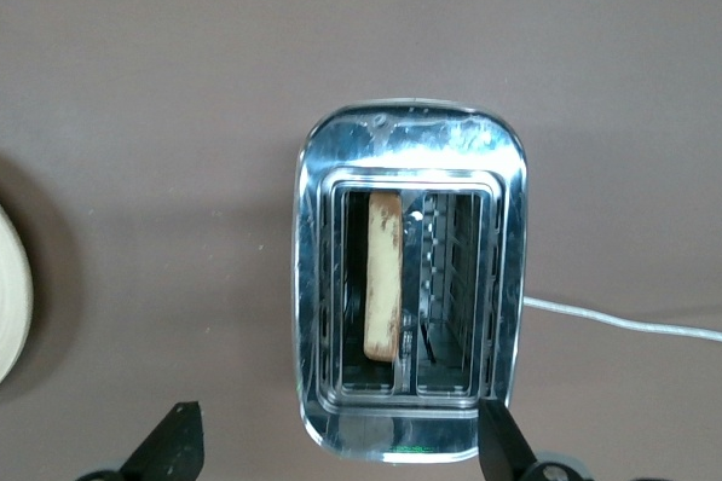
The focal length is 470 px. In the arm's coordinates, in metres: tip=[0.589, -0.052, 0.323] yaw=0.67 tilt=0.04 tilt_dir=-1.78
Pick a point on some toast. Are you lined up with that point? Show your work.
Toast: pixel (382, 274)
Where the gripper would land: (360, 294)
Error right in the image ≈ 0.015 m
Error up in the image ≈ 0.016 m
Image right, in the arm's axes = (cos(yaw), sin(yaw)) = (cos(0.67), sin(0.67)) = (0.784, 0.621)
Image up, in the arm's axes = (-sin(yaw), cos(yaw)) = (-0.621, 0.784)
Move = error right × image right + error up × image up = 0.015 × (0.784, 0.621) + 0.016 × (-0.621, 0.784) = (0.002, 0.022) m
Goal = tip + move = (0.589, -0.052) + (0.002, 0.022) = (0.591, -0.030) m
Distance to move = √(0.002² + 0.022²) = 0.022 m
Lined up (within 0.02 m)? 0.022 ≥ 0.02, so no
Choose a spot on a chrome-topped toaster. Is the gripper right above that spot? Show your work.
Chrome-topped toaster: pixel (404, 296)
Where the gripper would land: (360, 294)
Error right in the image ≈ 0.030 m
Error up in the image ≈ -0.001 m
Image right, in the arm's axes = (cos(yaw), sin(yaw)) = (cos(0.67), sin(0.67)) = (0.784, 0.621)
Image up, in the arm's axes = (-sin(yaw), cos(yaw)) = (-0.621, 0.784)
Move = error right × image right + error up × image up = 0.030 × (0.784, 0.621) + (-0.001) × (-0.621, 0.784) = (0.024, 0.018) m
Goal = tip + move = (0.589, -0.052) + (0.024, 0.018) = (0.613, -0.034) m
Distance to move = √(0.024² + 0.018²) = 0.030 m
Lined up (within 0.02 m)? 0.030 ≥ 0.02, so no
